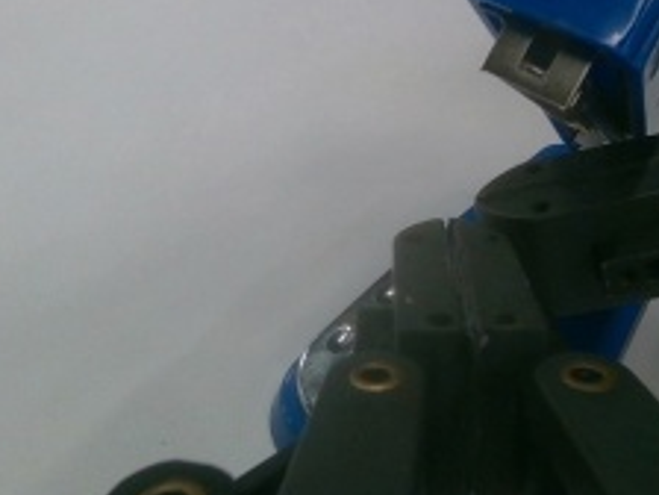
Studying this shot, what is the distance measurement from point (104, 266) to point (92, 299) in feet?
0.034

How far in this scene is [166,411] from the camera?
5.52 inches

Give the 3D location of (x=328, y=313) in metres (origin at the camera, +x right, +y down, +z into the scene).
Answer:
(0.000, 0.017, 0.161)

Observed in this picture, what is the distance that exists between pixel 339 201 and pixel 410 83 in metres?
0.071

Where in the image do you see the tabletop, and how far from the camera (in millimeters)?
[198, 302], 160 millimeters

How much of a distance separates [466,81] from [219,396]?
157 millimetres

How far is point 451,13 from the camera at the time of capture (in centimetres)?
27.6

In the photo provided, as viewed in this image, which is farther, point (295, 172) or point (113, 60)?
point (113, 60)

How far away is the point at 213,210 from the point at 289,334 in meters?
0.046

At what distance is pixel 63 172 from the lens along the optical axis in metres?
0.187

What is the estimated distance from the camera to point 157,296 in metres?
0.161

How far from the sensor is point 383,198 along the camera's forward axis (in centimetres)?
19.1

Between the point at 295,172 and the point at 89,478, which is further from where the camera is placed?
the point at 295,172

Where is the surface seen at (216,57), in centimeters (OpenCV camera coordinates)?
(-4.0, -6.9, 23.4)

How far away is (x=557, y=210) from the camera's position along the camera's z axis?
95 millimetres

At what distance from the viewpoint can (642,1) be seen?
0.308ft

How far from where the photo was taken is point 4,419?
136mm
